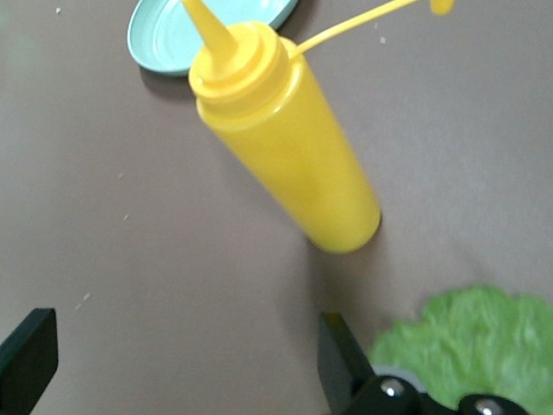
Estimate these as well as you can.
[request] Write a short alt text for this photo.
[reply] A yellow squeeze bottle on a grey surface, with a light blue dish behind it and a leafy green item near a black gripper.
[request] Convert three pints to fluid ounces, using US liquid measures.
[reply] Three US pints equal 48 US fluid ounces.
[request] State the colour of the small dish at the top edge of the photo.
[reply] The dish is light turquoise.
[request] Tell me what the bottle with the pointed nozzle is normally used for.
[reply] Squeezing out sauces or condiments
[request] Up or down, in the image from the gripper's camera, to point the fingers at the lettuce located at (497, 341)?
[reply] Down
[request] How far does the lettuce located at (497, 341) sit to either side of the jaws?
[reply] 137 millimeters to the right
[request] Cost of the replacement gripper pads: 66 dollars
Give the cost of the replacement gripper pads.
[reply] 66 dollars
